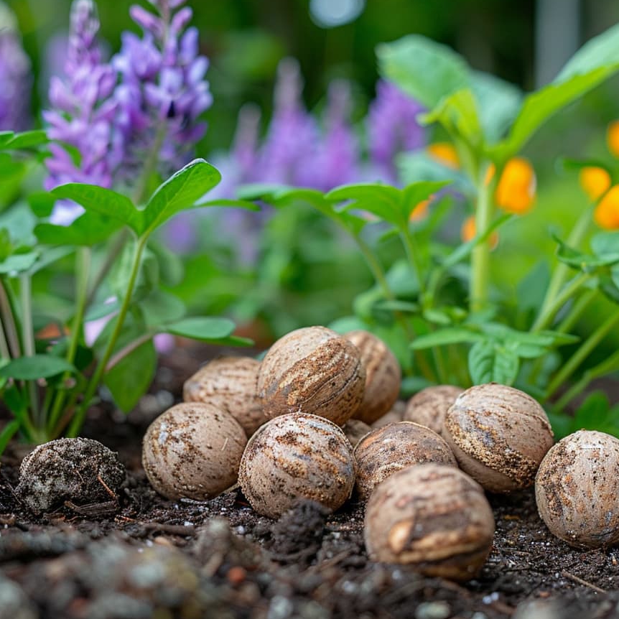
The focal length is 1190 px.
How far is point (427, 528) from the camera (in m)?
0.28
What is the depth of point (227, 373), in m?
0.36
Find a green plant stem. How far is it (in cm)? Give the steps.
Location: (110, 342)
Opposite edges: (74, 436), (146, 234)
Size in pixels = sqrt((146 - 74)^2 + (436 - 234)^2) = 214 px
True size: about 6.5 cm
Depth = focal length * true size / size in pixels = 1190 * 6.5 / 214 = 36.1 cm
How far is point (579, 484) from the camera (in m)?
0.31
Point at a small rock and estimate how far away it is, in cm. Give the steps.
Location: (71, 477)
Opposite edges: (19, 477), (126, 476)
Size in pixels = sqrt((126 - 19)^2 + (477 - 476)^2) = 107 px
True size: about 2.9 cm
Depth = focal length * true size / size in pixels = 1190 * 2.9 / 107 = 32.3 cm
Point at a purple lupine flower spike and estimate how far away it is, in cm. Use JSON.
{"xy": [82, 113], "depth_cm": 38.0}
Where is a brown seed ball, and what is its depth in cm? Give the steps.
Location: (430, 522)
Opposite edges: (366, 505), (492, 538)
Size in pixels = sqrt((492 - 366)^2 + (538 - 505)^2) = 130 px
True size: about 3.0 cm
Depth = focal length * true size / size in pixels = 1190 * 3.0 / 130 = 27.5 cm
